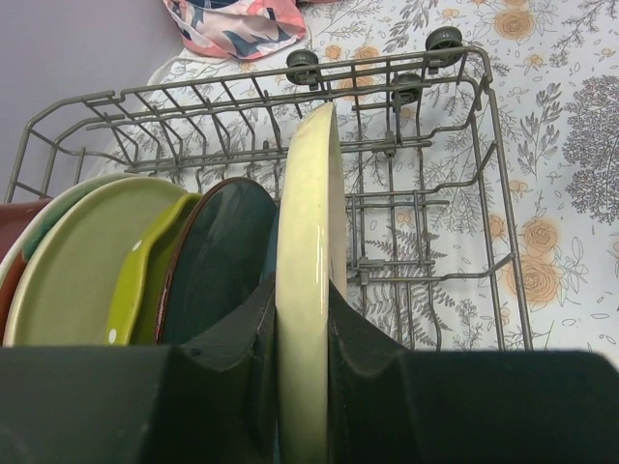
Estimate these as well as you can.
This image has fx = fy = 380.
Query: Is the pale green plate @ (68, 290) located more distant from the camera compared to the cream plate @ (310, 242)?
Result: Yep
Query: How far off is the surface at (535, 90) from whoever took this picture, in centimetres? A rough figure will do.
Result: Somewhere near 38 centimetres.
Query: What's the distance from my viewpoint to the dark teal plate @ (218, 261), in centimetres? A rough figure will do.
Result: Estimated at 20 centimetres.
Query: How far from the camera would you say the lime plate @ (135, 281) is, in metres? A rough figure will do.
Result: It's roughly 0.19 metres from the lens.
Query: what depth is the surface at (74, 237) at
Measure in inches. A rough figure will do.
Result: It's roughly 8 inches from the lens.
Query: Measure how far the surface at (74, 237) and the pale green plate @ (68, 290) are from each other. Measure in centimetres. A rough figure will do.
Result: About 3 centimetres apart.
